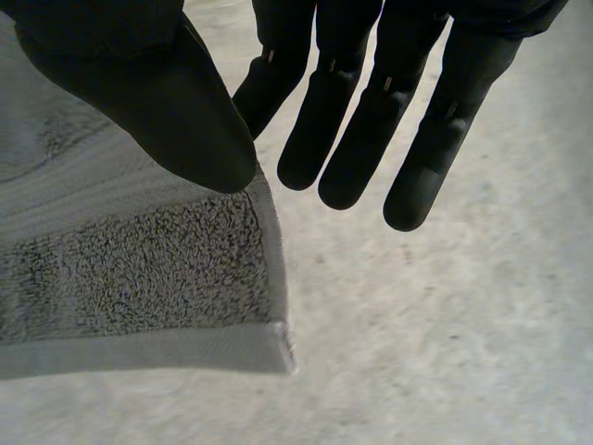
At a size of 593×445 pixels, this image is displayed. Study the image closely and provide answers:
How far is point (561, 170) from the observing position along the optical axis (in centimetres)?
86.0

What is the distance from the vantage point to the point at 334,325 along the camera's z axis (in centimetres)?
59.1

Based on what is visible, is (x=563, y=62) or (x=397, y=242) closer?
(x=397, y=242)

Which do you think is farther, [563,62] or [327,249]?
[563,62]

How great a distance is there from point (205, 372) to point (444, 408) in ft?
1.40

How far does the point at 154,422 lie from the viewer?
18.80 inches

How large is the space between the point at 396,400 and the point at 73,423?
475 millimetres

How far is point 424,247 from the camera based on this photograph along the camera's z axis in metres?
0.68

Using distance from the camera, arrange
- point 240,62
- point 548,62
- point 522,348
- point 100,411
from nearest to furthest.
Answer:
point 100,411 → point 240,62 → point 522,348 → point 548,62

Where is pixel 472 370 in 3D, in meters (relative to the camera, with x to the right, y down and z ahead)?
(0.332, 0.281, 0.674)

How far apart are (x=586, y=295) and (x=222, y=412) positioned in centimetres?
83.1

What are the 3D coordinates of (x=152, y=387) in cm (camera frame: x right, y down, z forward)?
(-18.8, 22.3, 48.3)

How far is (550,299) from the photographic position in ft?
2.55

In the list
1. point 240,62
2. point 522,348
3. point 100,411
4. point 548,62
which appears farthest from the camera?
point 548,62

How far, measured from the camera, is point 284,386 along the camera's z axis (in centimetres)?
54.6

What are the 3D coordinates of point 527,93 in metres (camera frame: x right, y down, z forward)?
(0.558, -0.301, 0.861)

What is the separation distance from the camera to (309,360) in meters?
0.57

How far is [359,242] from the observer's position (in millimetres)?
633

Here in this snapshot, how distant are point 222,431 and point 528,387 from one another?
603 mm

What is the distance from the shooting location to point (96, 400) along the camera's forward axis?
459 millimetres

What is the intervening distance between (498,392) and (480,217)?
339mm

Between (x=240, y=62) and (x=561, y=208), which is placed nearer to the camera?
(x=240, y=62)

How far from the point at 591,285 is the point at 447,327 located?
43.9 centimetres
